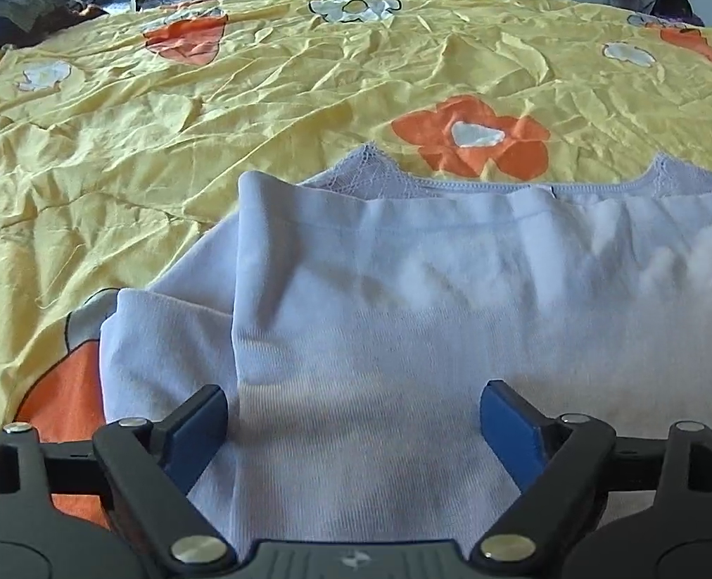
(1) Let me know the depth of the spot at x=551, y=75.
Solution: The depth is 38.8 centimetres.
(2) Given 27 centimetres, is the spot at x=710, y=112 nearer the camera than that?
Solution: No
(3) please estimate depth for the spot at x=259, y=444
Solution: It's roughly 14.5 centimetres from the lens.
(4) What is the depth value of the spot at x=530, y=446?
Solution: The depth is 10.8 centimetres.
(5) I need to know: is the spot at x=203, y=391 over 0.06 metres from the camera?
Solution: Yes
